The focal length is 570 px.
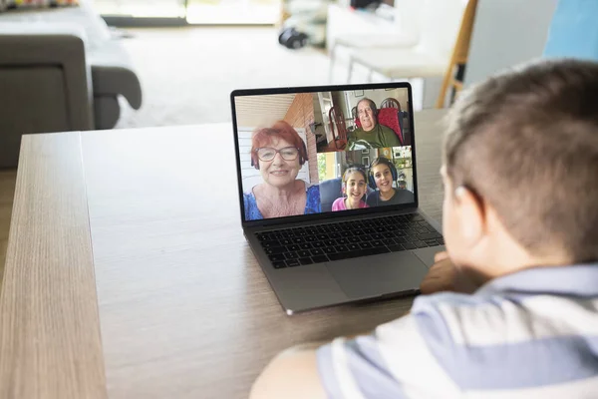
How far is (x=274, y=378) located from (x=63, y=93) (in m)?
2.07

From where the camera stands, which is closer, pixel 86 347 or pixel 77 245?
pixel 86 347

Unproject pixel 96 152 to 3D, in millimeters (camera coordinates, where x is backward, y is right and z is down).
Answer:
(-1115, -400, -93)

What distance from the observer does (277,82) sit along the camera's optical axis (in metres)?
3.87

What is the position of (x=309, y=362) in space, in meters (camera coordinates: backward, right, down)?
(-0.54, 0.01, 0.15)

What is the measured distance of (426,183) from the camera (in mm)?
1068

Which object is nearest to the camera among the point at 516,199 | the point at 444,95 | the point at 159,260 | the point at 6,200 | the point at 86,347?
the point at 516,199

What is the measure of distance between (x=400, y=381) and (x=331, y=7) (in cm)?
440

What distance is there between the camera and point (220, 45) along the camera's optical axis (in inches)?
184

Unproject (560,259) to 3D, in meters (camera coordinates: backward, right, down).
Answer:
(-0.49, 0.23, 0.05)

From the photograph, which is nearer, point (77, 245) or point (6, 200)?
point (77, 245)

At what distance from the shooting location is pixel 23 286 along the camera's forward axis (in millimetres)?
695

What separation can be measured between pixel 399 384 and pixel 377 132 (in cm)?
53

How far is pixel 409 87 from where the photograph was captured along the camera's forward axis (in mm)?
945

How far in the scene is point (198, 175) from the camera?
1.05m

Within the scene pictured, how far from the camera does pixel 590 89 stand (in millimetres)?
457

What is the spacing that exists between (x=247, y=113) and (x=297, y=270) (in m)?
0.26

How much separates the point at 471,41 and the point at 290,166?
6.67 ft

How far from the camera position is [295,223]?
0.87 m

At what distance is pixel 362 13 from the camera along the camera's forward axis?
13.4 ft

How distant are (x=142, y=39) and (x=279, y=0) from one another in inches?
57.1

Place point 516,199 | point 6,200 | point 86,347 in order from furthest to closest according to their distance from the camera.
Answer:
point 6,200 → point 86,347 → point 516,199

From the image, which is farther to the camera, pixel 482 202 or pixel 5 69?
pixel 5 69
